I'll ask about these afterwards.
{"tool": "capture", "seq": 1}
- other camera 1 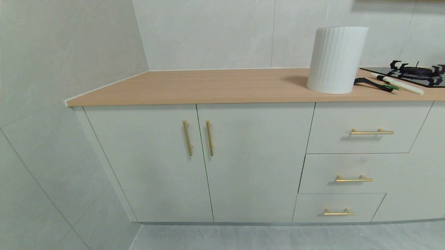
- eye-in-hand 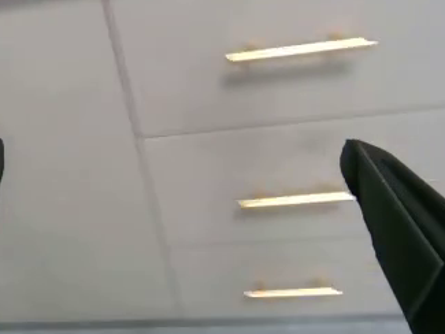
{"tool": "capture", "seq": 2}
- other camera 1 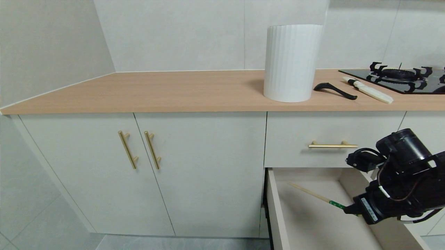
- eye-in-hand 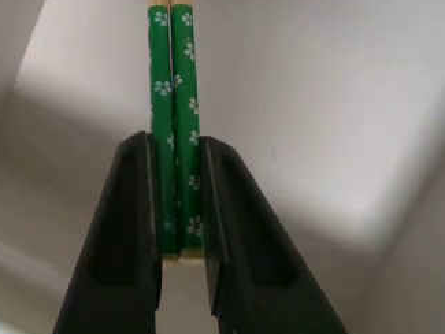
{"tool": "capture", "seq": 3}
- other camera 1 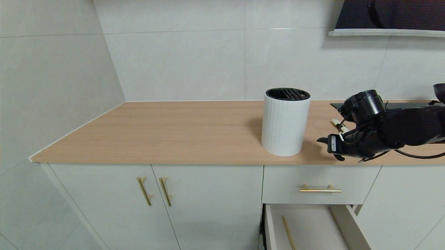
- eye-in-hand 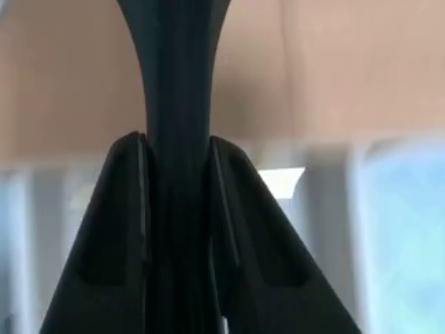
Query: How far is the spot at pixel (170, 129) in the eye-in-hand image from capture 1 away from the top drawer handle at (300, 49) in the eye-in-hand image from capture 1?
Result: 0.181 meters
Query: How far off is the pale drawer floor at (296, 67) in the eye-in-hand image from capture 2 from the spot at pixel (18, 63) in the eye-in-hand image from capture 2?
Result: Looks like 0.217 meters.
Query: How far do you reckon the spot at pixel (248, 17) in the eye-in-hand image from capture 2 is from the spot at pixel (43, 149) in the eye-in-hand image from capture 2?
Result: approx 0.192 meters
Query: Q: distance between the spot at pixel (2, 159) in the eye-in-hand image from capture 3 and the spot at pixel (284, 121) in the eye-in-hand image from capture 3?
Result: The distance is about 0.122 meters.
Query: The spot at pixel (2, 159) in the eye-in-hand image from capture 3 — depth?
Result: Around 0.183 meters.
